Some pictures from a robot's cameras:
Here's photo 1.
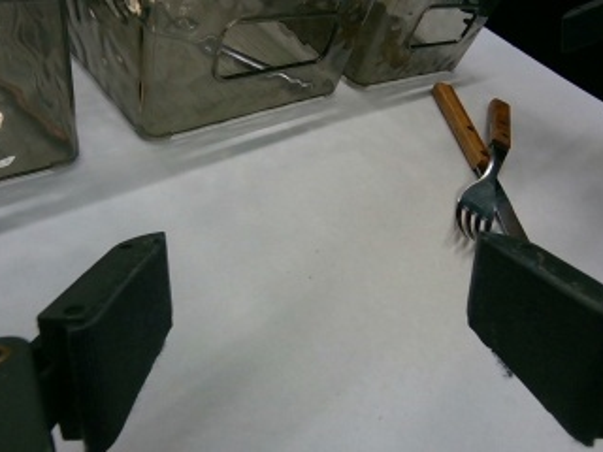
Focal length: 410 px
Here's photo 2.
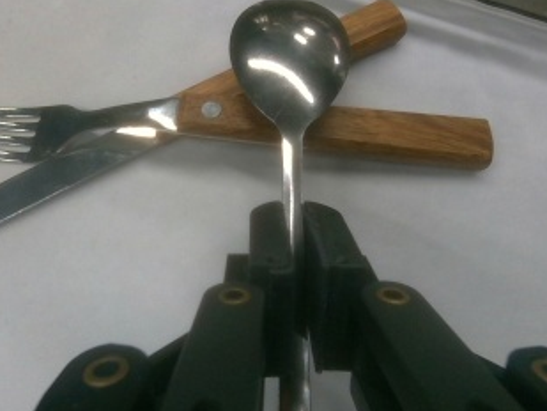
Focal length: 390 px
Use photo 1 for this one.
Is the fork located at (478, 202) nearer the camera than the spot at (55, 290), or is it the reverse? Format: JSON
{"answer": "spot at (55, 290)"}
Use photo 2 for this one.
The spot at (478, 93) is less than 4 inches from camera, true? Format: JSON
{"answer": false}
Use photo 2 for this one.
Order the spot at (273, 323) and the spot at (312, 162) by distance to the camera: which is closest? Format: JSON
{"answer": "spot at (273, 323)"}
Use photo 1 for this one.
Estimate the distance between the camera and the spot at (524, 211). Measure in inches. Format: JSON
{"answer_in": 10.8}
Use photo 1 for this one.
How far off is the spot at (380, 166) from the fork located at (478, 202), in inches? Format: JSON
{"answer_in": 2.5}
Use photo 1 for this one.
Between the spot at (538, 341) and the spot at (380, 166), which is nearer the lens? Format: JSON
{"answer": "spot at (538, 341)"}
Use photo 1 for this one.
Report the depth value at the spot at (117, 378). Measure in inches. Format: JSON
{"answer_in": 2.6}
